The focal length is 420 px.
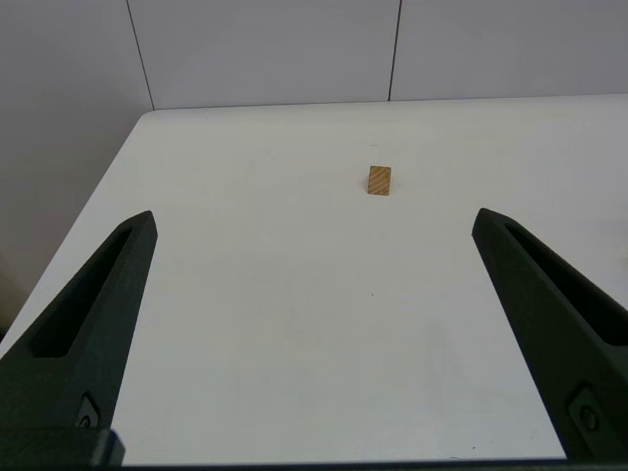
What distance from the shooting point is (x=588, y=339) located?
0.080 metres

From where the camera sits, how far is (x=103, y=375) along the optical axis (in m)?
0.078

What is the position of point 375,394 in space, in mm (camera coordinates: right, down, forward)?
(45, 118, 312)

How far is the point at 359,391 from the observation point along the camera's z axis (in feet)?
1.029

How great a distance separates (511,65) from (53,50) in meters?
0.726

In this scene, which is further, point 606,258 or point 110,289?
point 606,258

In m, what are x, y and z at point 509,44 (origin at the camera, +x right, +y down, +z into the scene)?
(0.300, -0.295, 0.667)

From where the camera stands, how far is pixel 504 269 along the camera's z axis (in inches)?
4.45

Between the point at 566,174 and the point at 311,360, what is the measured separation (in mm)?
423

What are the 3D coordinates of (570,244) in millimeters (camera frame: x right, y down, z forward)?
(261, 10, 443)

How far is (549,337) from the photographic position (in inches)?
3.62

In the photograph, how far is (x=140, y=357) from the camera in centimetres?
33.2

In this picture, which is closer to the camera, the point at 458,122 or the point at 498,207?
the point at 498,207

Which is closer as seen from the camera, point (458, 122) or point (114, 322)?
point (114, 322)

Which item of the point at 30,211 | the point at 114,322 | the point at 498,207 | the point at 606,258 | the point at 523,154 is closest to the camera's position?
the point at 114,322

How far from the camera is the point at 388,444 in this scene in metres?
0.284

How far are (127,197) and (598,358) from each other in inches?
20.30

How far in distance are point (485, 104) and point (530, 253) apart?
2.246 feet

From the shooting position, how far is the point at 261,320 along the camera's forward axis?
14.32 inches

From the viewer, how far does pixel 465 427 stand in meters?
0.295

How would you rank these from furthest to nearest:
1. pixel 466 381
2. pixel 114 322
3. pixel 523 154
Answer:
1. pixel 523 154
2. pixel 466 381
3. pixel 114 322

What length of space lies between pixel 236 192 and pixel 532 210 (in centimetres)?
34.2

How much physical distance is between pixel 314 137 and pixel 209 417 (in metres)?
0.437
